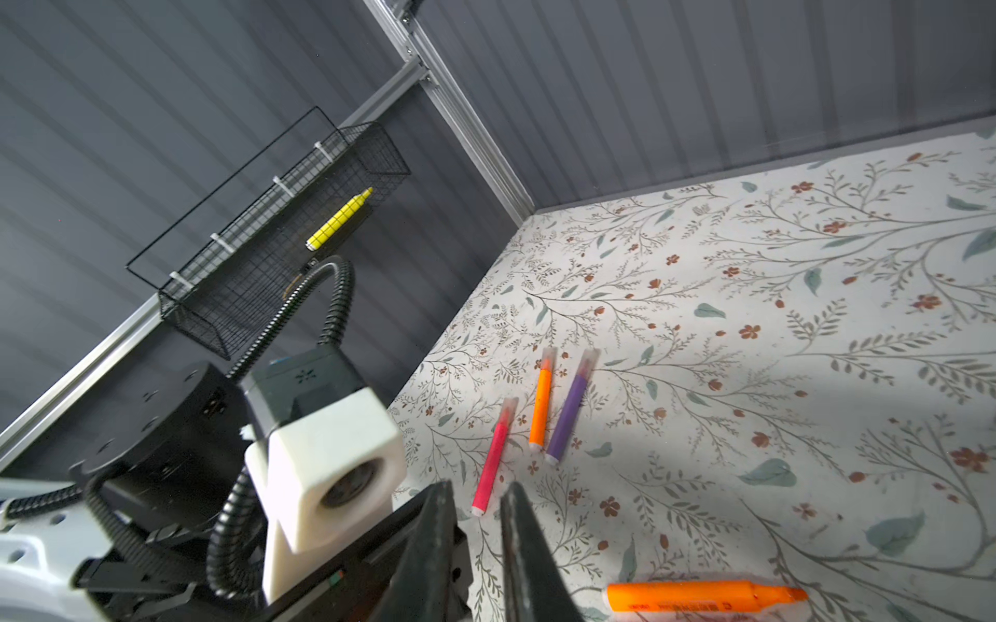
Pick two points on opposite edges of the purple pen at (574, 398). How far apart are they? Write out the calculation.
True size ≈ 13.5 cm
Opposite edges: (550, 462), (594, 348)
Size in pixels = √((594 − 550)² + (462 − 348)²) = 122 px
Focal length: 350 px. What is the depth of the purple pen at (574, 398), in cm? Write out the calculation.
Depth = focal length × true size / size in pixels = 350 × 13.5 / 122 = 38.7 cm
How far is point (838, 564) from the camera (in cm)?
20.9
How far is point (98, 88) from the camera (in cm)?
47.0
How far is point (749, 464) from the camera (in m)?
0.27
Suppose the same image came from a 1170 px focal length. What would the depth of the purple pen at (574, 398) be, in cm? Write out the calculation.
Depth = focal length × true size / size in pixels = 1170 × 13.5 / 122 = 129.5 cm
